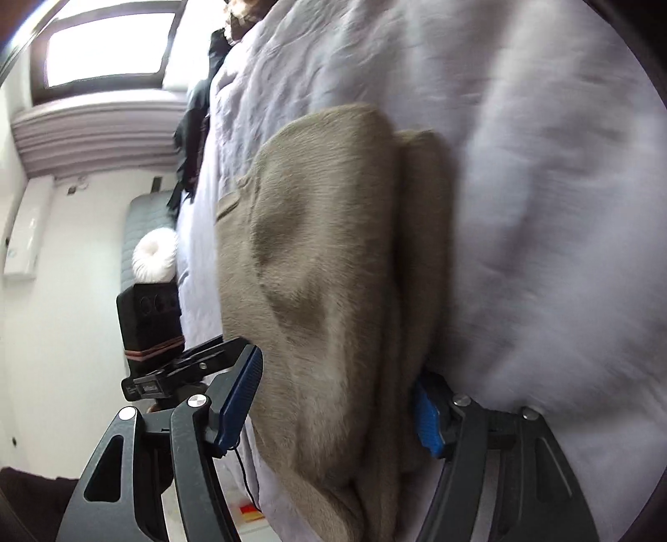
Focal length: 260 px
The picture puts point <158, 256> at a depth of 120.0 centimetres.
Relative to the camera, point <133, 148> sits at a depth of 129.1 centimetres.
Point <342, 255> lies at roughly 8.3 centimetres from the camera.
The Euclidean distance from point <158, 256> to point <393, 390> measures 148.8 centimetres.
